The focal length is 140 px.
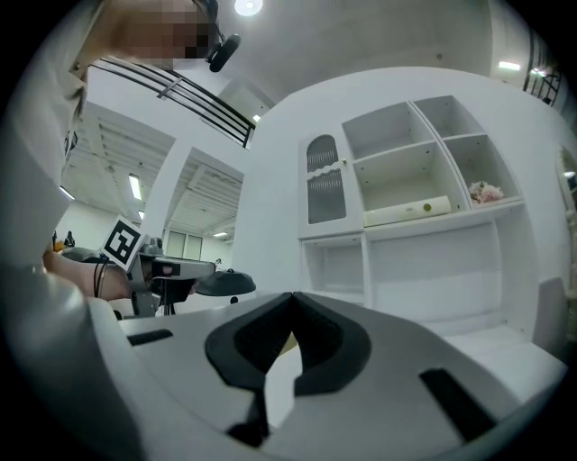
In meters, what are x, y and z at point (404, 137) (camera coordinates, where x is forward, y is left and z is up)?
(0.584, -0.684, 0.553)

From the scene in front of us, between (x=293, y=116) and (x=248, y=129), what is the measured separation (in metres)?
1.203

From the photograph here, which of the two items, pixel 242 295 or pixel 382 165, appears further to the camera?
pixel 242 295

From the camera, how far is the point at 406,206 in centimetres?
38.3

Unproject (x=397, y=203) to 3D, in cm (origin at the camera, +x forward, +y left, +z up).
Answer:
(58.1, -53.6, 12.6)

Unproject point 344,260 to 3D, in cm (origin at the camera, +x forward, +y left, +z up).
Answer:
(70.7, -29.5, -17.5)

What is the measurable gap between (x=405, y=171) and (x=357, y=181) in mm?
286

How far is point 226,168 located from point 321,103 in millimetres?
1410

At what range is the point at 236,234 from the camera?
5.057ft

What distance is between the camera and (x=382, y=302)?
0.538 m

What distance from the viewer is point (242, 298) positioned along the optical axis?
75.1 centimetres

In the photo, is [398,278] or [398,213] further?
[398,278]

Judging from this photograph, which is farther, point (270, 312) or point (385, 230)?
point (385, 230)

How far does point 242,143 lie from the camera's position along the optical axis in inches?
79.72

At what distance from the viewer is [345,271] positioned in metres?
0.693

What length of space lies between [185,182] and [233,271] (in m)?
2.448

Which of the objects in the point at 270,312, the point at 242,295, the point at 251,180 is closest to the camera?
the point at 270,312

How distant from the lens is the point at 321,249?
75.2 cm

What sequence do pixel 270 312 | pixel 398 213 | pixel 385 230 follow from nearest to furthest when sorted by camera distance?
pixel 270 312 → pixel 398 213 → pixel 385 230

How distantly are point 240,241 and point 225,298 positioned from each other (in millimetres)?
845

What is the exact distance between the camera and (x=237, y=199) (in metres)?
2.937

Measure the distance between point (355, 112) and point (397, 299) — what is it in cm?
129.5

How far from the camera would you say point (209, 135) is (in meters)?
1.409
